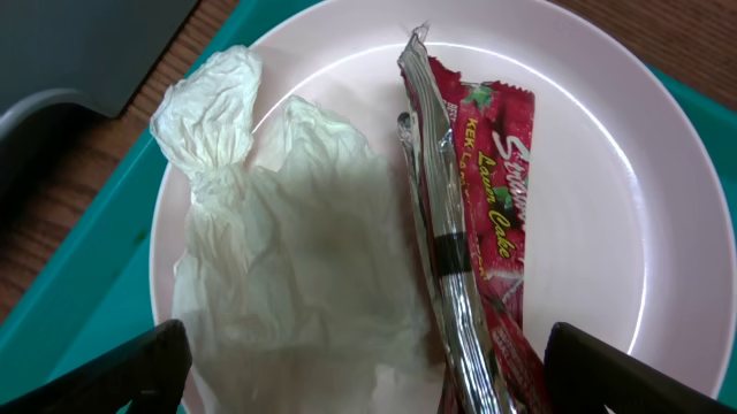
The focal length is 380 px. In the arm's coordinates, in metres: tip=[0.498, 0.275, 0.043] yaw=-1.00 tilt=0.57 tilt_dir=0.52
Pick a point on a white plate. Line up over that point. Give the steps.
White plate: at (630, 270)
Spot straight below the gripper: (362, 324)
Gap right in the picture ≈ 0.090 m
Gap up in the picture ≈ 0.017 m
Picture right, in the arm's axes = (cos(yaw), sin(yaw)) = (cos(-1.00), sin(-1.00)) = (0.540, -0.841)
Picture up, in the arm's axes = (-sin(yaw), cos(yaw)) = (0.841, 0.540)
Move = gap right × picture right + gap up × picture up = 0.090 × (0.540, -0.841) + 0.017 × (0.841, 0.540) = (0.063, -0.067) m
Goal = tip + move = (0.498, 0.275) + (0.063, -0.067) = (0.561, 0.208) m
Length of the move = √(0.063² + (-0.067)²) = 0.092 m
Lined up before moving (within 0.02 m)? 0.092 ≥ 0.02, so no
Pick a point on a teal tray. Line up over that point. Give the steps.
Teal tray: at (83, 309)
Spot straight below the gripper: (362, 324)
Gap right in the picture ≈ -0.102 m
Gap up in the picture ≈ 0.001 m
Picture right, in the arm's axes = (cos(yaw), sin(yaw)) = (cos(-1.00), sin(-1.00)) = (0.540, -0.841)
Picture up, in the arm's axes = (-sin(yaw), cos(yaw)) = (0.841, 0.540)
Move = gap right × picture right + gap up × picture up = -0.102 × (0.540, -0.841) + 0.001 × (0.841, 0.540) = (-0.054, 0.086) m
Goal = tip + move = (0.498, 0.275) + (-0.054, 0.086) = (0.444, 0.361) m
Length of the move = √((-0.054)² + 0.086²) = 0.102 m
Lined up before moving (within 0.02 m)? 0.102 ≥ 0.02, so no
